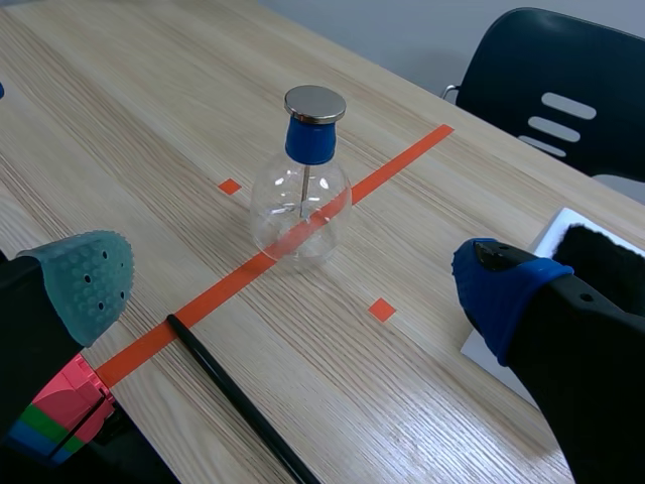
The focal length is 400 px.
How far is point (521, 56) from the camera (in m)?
0.789
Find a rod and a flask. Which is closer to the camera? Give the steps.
Rod: pixel (220, 378), depth ≈ 29.5 cm
Flask: pixel (300, 196), depth ≈ 32.5 cm
Depths: 29.5 < 32.5
Closer to the camera: rod
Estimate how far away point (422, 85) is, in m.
1.100
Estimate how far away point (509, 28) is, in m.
0.767
